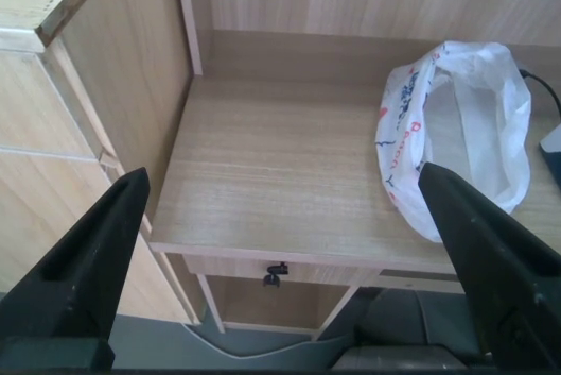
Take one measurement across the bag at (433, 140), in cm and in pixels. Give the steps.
Physical size ≈ 18.8 cm
Endpoints: (375, 140), (524, 142)
Size in the image = √((524 − 375)² + (142 − 140)²) = 149 px
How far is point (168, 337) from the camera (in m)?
1.034
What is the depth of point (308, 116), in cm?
55.6
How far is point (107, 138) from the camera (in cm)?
36.4
